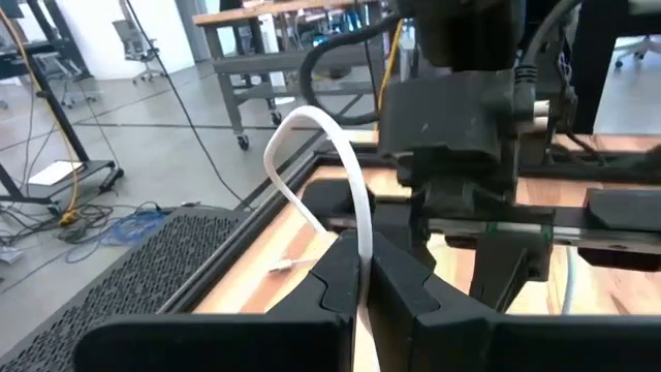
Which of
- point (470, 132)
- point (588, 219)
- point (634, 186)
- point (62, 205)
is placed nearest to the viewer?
point (470, 132)

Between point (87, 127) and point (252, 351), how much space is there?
463.4cm

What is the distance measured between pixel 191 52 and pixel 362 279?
585.1 centimetres

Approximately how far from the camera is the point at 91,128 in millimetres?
3668

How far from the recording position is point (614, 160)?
0.497m

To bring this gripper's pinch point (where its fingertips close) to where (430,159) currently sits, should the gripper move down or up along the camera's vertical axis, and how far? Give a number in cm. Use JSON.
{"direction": "up", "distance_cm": 3.3}

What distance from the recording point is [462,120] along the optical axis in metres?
0.139

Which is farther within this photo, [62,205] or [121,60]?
[121,60]

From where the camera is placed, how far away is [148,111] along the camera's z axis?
4036 mm

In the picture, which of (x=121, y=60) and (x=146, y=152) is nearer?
(x=146, y=152)

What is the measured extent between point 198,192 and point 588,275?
216.8cm

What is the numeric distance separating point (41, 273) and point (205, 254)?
1.556 metres

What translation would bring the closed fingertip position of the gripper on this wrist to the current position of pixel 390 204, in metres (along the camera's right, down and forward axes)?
(0.023, -0.010, 0.082)

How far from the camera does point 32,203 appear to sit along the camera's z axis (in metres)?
2.122

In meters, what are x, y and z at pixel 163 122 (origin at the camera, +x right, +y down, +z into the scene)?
(-1.805, -0.709, 3.544)

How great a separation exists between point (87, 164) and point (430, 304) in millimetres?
3036

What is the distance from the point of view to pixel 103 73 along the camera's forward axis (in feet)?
17.119

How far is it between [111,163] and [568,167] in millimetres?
2893

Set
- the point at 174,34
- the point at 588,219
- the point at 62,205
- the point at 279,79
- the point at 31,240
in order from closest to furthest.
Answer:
the point at 588,219 < the point at 31,240 < the point at 62,205 < the point at 279,79 < the point at 174,34

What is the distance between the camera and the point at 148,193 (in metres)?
2.275

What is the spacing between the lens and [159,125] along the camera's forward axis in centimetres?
359.3

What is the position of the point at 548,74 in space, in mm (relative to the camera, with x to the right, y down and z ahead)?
(303, -160, 465)

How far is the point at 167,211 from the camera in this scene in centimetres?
202.2

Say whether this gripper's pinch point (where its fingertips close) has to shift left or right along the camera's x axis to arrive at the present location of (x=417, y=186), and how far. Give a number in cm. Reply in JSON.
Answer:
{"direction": "right", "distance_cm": 3.6}

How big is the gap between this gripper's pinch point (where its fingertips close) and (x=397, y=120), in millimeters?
67

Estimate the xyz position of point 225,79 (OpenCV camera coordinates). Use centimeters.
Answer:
(-79.3, -81.2, 246.0)
